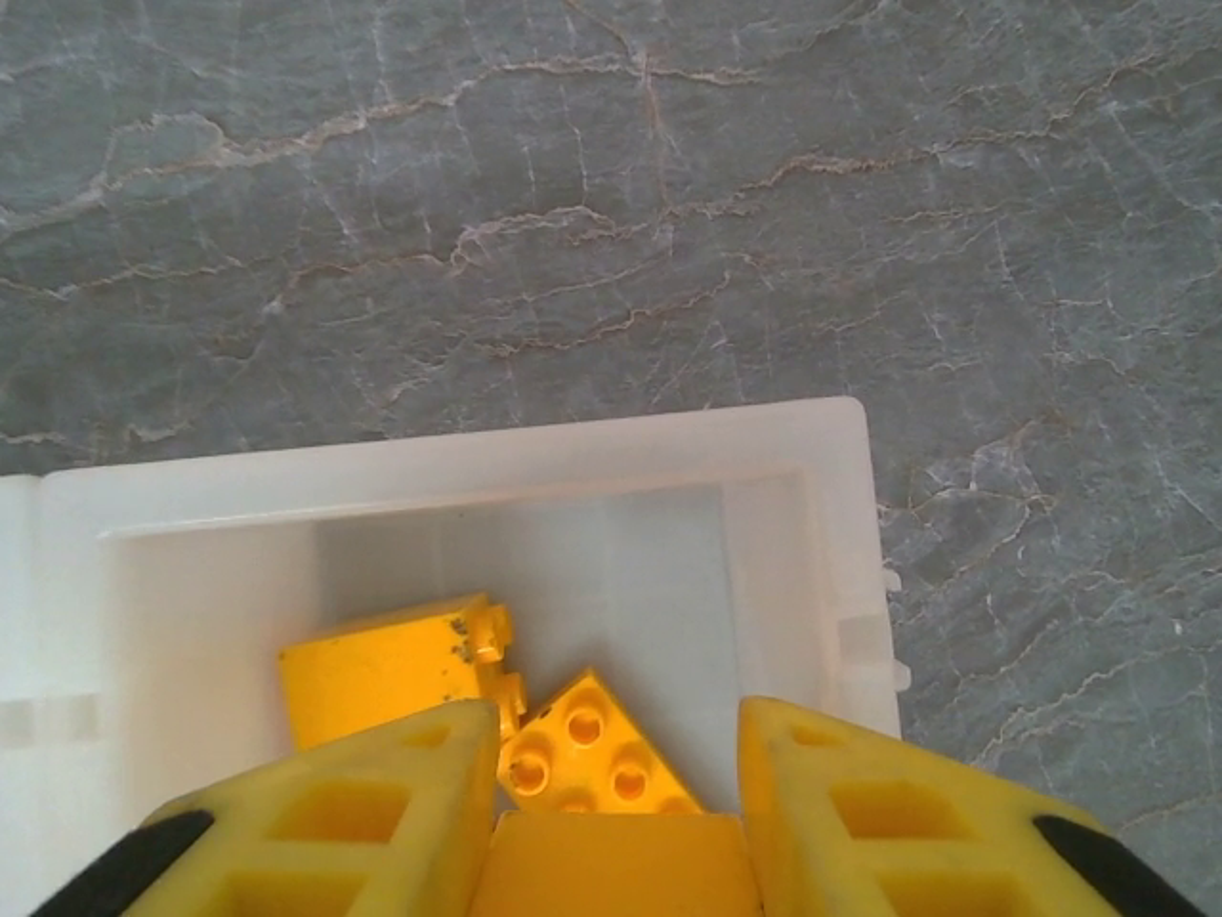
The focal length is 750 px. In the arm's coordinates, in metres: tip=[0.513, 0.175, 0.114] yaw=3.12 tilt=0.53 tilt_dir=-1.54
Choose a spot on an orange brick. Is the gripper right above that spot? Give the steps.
Orange brick: pixel (611, 872)
Spot straight below the gripper: (630, 625)
Gap right in the image: about -0.001 m
Gap up in the image: about -0.013 m
Image right, in the arm's axes = (cos(yaw), sin(yaw)) = (cos(3.12), sin(3.12)) = (-1.000, 0.022)
Image up, in the arm's axes = (-sin(yaw), cos(yaw)) = (-0.022, -1.000)
Move = gap right * image right + gap up * image up = -0.001 * (-1.000, 0.022) + (-0.013) * (-0.022, -1.000) = (0.001, 0.013) m
Target = tip + move = (0.513, 0.175) + (0.001, 0.013) = (0.514, 0.188) m
Distance to move = sqrt(0.001^2 + 0.013^2) = 0.013 m
Lined up (within 0.02 m)? 0.013 < 0.02, so yes
